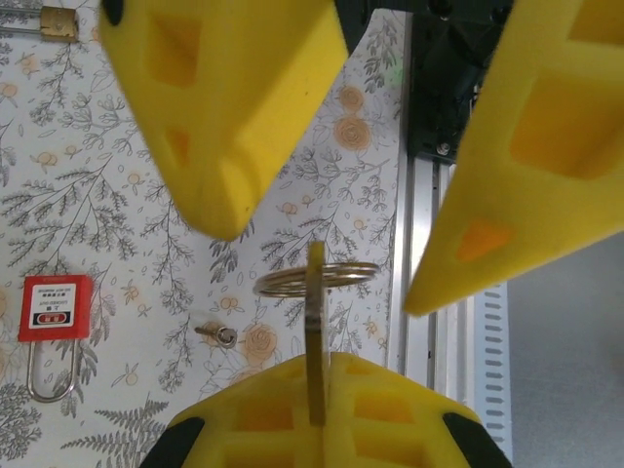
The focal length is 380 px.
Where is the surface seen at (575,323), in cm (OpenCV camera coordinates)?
(28.1, 9.6, 40.5)

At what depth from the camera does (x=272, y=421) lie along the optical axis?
0.073m

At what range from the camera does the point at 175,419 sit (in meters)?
0.065

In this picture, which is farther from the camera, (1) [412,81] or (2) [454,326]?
(1) [412,81]

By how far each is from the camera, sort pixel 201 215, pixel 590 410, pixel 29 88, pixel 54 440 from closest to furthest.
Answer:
pixel 201 215 < pixel 54 440 < pixel 29 88 < pixel 590 410

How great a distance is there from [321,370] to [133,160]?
31.5 centimetres

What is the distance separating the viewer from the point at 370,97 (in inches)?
15.88

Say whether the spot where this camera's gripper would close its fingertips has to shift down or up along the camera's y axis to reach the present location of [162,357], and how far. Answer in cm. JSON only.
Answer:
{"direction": "down", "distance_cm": 6.0}

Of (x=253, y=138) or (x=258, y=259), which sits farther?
(x=258, y=259)

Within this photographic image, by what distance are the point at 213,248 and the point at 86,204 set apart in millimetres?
106

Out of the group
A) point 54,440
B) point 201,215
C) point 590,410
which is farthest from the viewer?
point 590,410

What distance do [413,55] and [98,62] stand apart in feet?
1.035

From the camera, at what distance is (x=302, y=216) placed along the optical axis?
349 millimetres

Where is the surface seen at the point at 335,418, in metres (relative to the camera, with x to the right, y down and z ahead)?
(0.003, 0.031, 0.063)

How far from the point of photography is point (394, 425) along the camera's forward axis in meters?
0.061

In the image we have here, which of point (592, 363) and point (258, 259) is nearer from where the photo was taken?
point (258, 259)

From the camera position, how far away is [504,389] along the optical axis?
1.178ft

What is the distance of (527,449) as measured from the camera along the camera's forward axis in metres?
0.356

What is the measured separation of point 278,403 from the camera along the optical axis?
2.81 inches

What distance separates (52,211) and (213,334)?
0.160 metres

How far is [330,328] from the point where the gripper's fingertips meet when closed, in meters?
0.240

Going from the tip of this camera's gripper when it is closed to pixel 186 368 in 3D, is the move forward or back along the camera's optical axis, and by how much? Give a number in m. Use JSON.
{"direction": "forward", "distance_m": 0.199}

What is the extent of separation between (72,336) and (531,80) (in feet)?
1.004

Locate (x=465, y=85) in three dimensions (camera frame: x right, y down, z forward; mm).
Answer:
(150, -149, 377)

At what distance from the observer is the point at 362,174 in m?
0.377

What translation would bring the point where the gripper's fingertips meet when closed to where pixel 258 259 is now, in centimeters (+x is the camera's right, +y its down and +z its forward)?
(-5.1, -1.3, 23.5)

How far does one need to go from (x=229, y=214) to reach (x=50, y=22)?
1.235 ft
